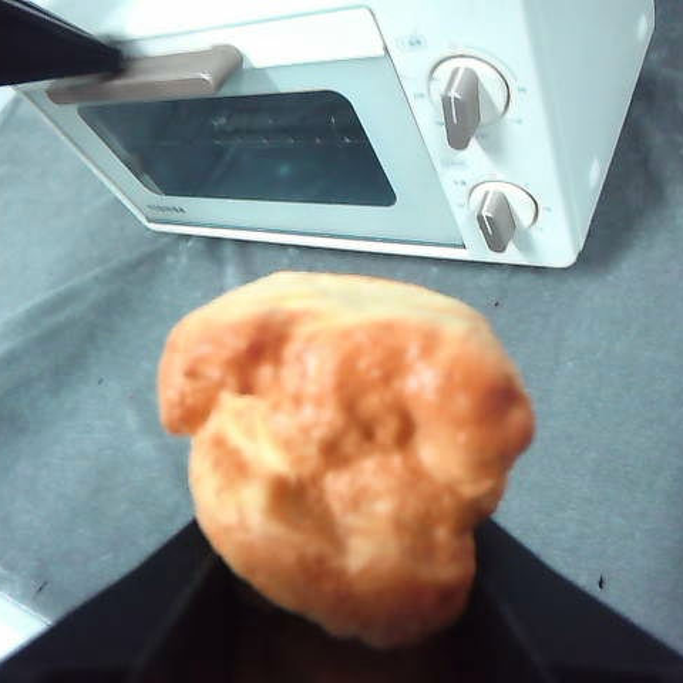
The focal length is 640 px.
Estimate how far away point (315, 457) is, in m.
0.075
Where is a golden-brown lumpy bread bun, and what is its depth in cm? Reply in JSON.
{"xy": [349, 448], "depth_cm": 7.6}
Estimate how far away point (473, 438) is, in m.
0.073
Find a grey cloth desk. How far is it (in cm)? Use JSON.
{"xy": [668, 426], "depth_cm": 32.7}
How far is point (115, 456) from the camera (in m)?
0.472
